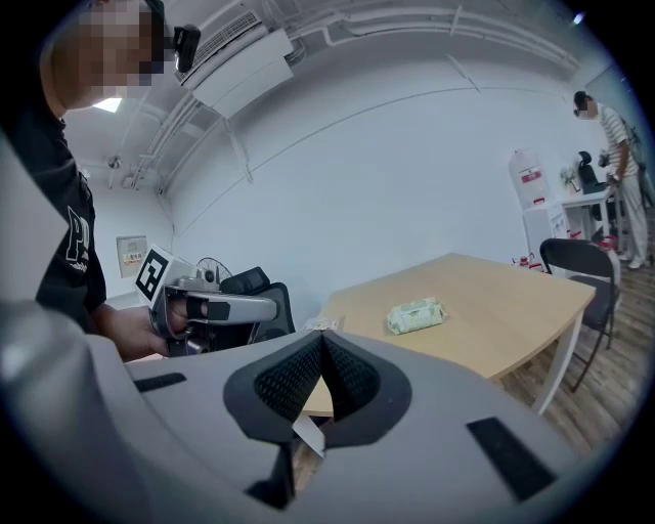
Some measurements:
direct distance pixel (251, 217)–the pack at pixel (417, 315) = 162 cm.
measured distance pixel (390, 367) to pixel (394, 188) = 131 cm.
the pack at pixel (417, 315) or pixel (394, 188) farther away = Pixel (394, 188).
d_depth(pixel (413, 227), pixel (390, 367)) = 105 cm.
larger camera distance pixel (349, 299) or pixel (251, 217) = Pixel (251, 217).
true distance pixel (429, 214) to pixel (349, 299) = 90 cm.
